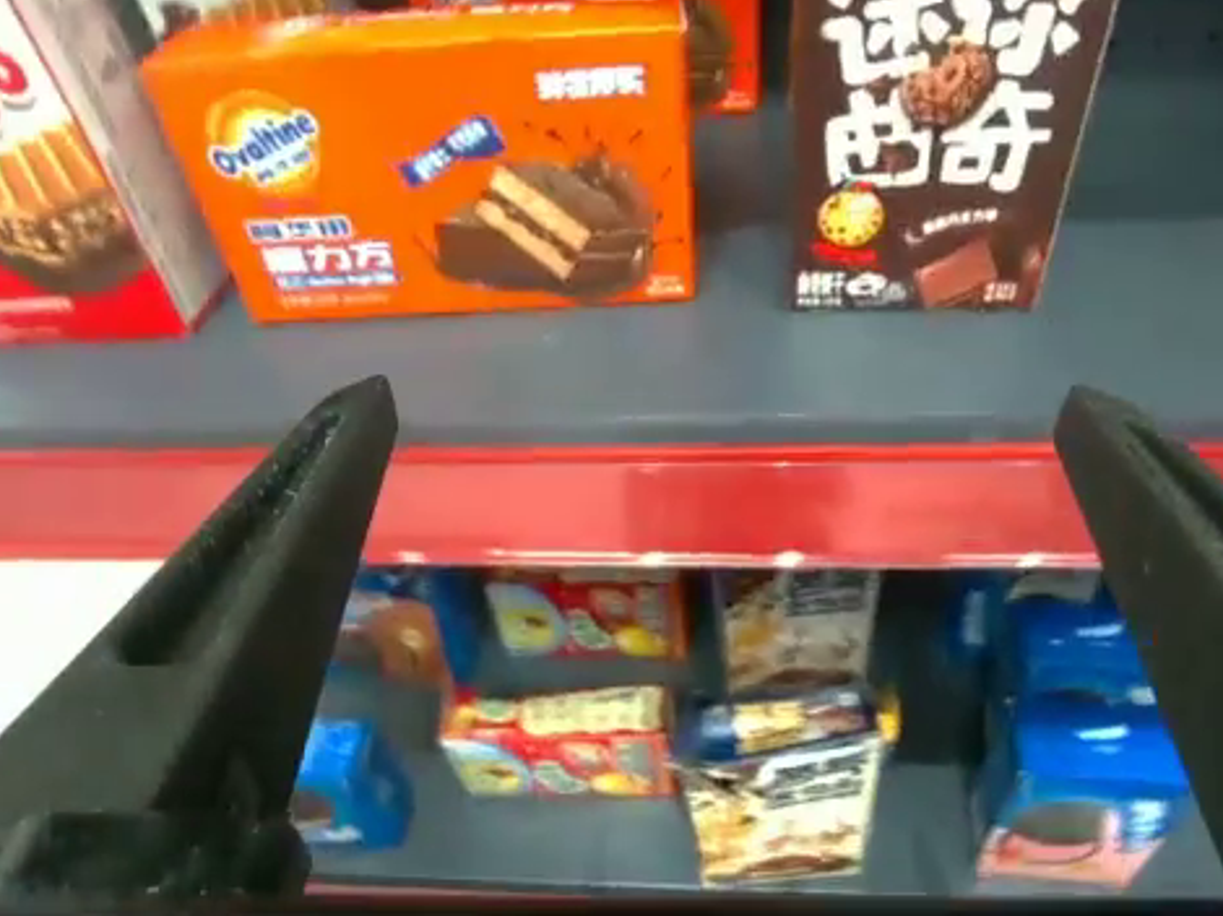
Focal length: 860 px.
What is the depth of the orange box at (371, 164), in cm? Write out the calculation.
Real size ≈ 17.4 cm
Edges: (186, 174), (687, 148)
Size in the image = √((687 − 186)² + (174 − 148)²) = 502 px
Depth = focal length × real size / size in the image = 860 × 17.4 / 502 = 29.8 cm
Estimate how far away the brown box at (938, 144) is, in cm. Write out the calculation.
Real size ≈ 8.7 cm
Edges: (797, 144), (1075, 144)
Size in the image = 1075 − 797 = 278 px
Depth = focal length × real size / size in the image = 860 × 8.7 / 278 = 26.9 cm
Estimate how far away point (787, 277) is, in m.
0.309
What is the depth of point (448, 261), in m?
0.316
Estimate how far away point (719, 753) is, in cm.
47.4
